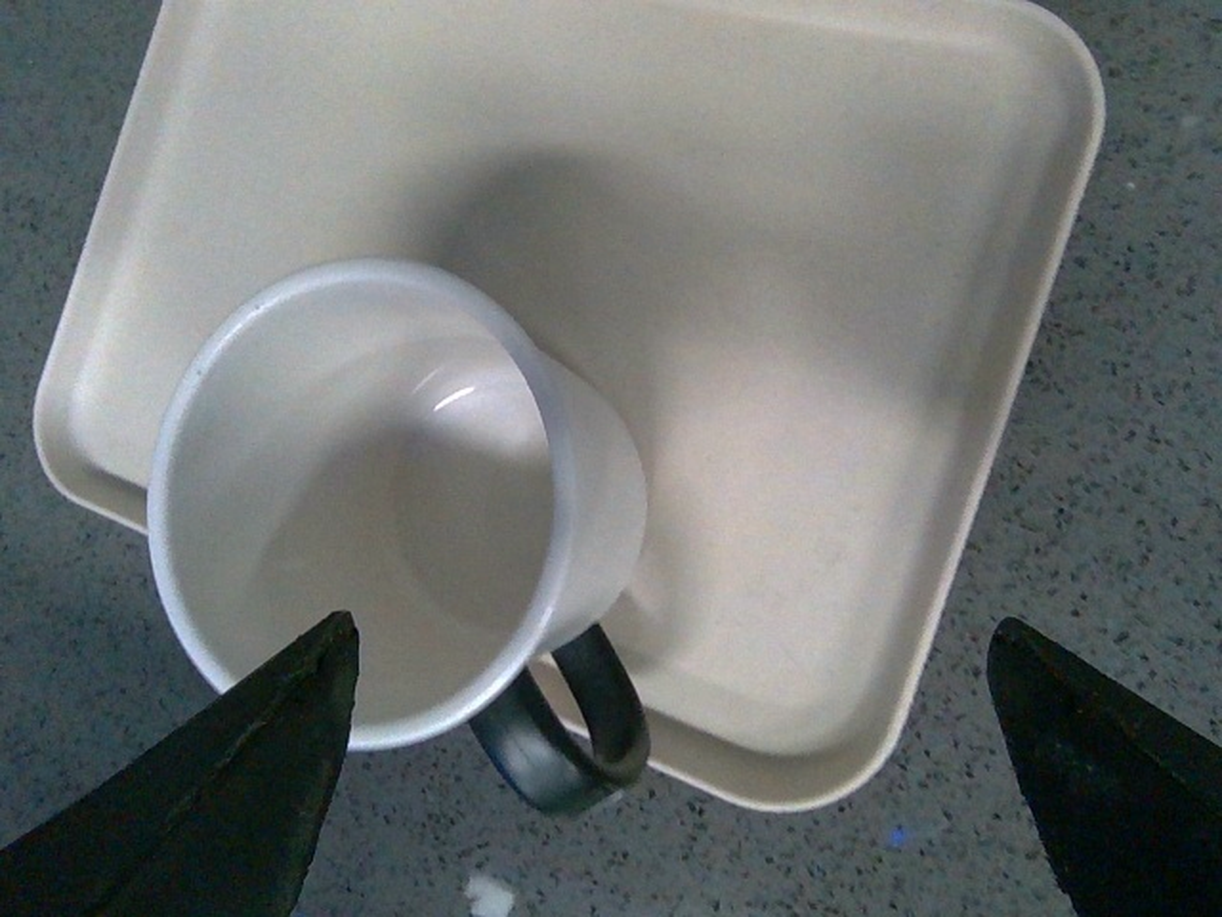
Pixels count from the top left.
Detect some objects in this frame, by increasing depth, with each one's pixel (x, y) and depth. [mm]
1. white plastic tray: [808, 253], 214 mm
2. white mug: [380, 442], 221 mm

